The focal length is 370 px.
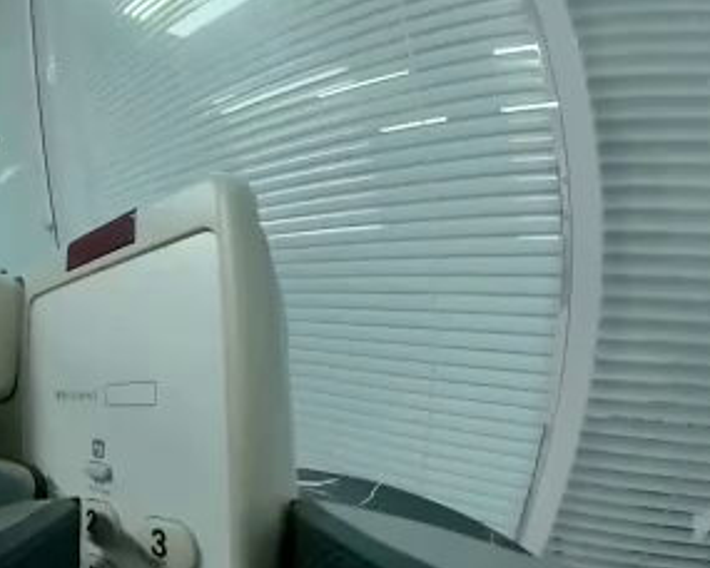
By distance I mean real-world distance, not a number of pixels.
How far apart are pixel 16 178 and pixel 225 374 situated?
1498mm

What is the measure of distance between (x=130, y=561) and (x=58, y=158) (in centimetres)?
119.8

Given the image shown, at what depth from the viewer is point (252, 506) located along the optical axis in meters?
0.07

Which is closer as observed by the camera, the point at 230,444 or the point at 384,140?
the point at 230,444

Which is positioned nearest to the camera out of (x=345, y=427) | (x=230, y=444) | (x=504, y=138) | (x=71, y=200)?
(x=230, y=444)

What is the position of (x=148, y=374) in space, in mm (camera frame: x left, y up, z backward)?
(51, -23, -83)

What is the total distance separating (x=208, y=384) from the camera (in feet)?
0.26

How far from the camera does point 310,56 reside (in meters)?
0.57

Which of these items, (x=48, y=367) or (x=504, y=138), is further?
(x=504, y=138)

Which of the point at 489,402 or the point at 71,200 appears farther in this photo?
the point at 71,200

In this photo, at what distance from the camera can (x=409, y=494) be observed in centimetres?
56.3

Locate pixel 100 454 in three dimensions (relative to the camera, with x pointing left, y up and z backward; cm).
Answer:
(6.6, -4.8, -8.0)

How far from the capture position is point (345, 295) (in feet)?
1.99

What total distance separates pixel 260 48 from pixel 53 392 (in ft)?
2.23

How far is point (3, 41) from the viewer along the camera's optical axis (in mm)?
889

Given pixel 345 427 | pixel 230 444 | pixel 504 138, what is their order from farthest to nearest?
1. pixel 345 427
2. pixel 504 138
3. pixel 230 444

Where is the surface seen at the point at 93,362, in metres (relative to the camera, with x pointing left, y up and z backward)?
(0.072, -0.022, -0.086)

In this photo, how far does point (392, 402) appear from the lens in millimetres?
589

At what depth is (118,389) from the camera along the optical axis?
8.3cm

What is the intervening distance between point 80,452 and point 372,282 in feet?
1.71

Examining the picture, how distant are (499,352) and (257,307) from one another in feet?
1.62

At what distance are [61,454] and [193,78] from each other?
76.5cm

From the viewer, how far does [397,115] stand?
545 mm
